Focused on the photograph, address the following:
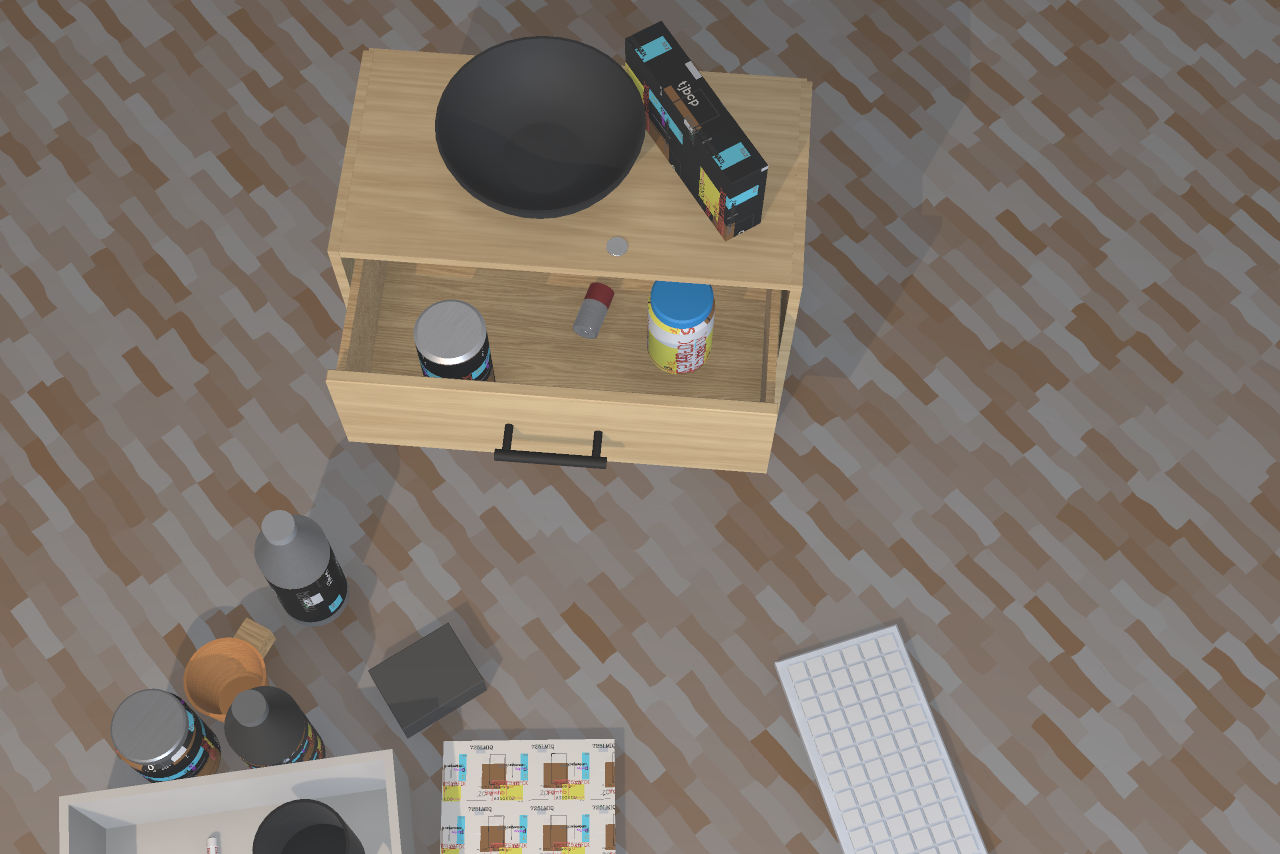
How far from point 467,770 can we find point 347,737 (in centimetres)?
12.8

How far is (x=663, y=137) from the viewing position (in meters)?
1.545

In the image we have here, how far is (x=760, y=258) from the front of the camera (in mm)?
1526

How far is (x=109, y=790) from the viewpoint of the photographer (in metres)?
1.517

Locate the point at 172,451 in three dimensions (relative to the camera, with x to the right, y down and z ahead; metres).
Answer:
(-0.494, 0.026, 1.781)

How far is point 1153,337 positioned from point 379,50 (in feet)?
2.892

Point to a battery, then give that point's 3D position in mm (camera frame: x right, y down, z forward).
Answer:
(593, 310), at (-45, -113, 1639)

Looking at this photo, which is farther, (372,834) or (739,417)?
(372,834)

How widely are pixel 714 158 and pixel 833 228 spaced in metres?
0.467

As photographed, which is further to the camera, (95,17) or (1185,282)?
(95,17)

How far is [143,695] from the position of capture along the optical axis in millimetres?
1536

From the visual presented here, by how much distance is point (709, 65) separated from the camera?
6.507 feet

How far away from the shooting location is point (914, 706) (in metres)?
1.656

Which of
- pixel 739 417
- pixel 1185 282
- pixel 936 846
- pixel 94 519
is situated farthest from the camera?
pixel 1185 282

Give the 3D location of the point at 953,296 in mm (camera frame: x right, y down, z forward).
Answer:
(346, -144, 1860)

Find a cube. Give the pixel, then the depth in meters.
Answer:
(256, 636), 1.670 meters

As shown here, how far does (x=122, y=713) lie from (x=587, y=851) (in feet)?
1.470

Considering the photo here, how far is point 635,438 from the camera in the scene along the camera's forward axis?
1.549 meters

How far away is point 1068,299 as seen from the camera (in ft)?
6.100
